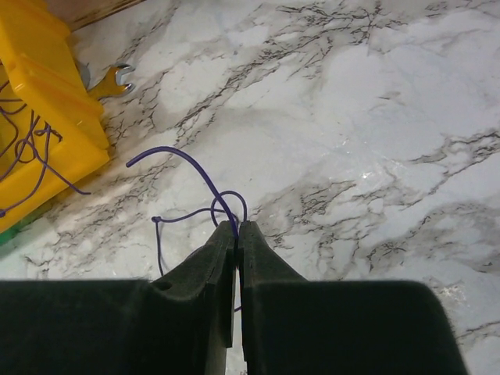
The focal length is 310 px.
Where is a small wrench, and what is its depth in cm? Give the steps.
Position in the image: (112, 86)
Endpoints: (102, 98), (132, 67)
Apparent span = √((132 − 102)² + (98 − 67)²) = 43 px
Physical span ≈ 3.9 cm
Depth = focal length × physical span ÷ apparent span = 310 × 3.9 ÷ 43 = 28.1 cm
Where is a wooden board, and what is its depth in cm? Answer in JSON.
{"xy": [79, 13], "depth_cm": 28.3}
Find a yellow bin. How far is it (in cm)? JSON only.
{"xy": [39, 69], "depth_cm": 20.0}
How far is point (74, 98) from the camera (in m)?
0.221
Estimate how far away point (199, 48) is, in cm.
25.9
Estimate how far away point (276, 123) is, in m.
0.233
